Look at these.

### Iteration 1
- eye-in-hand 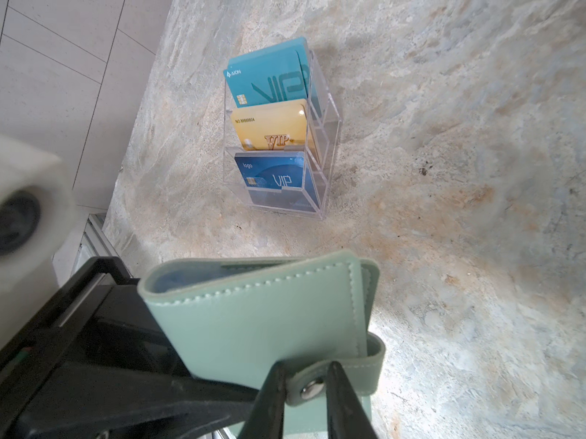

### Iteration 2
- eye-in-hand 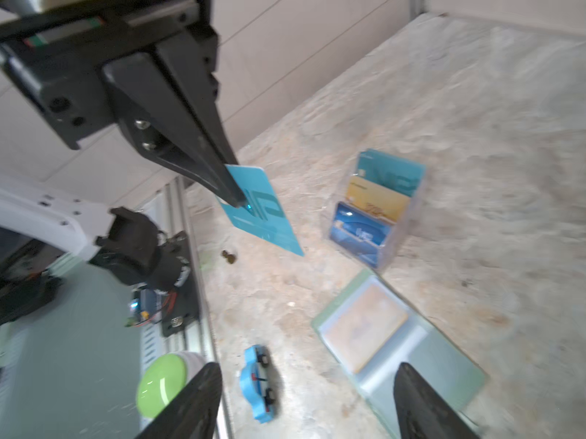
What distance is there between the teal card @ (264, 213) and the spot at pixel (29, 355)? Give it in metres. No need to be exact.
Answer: 0.71 m.
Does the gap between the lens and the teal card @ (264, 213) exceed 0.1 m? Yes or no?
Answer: Yes.
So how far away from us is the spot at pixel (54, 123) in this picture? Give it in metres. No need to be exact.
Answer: 0.13 m.
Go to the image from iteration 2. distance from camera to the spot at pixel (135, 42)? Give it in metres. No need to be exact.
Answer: 0.12 m.
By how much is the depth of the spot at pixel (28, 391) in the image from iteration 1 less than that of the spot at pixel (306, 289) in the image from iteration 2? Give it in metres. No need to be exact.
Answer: 0.27 m.
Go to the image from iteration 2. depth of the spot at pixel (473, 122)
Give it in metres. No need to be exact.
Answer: 0.38 m.
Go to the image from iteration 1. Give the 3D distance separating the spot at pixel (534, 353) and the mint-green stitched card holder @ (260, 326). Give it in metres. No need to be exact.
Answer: 0.19 m.
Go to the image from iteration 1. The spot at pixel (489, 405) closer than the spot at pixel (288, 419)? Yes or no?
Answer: No.
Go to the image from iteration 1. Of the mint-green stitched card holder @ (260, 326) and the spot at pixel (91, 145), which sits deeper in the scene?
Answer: The spot at pixel (91, 145).
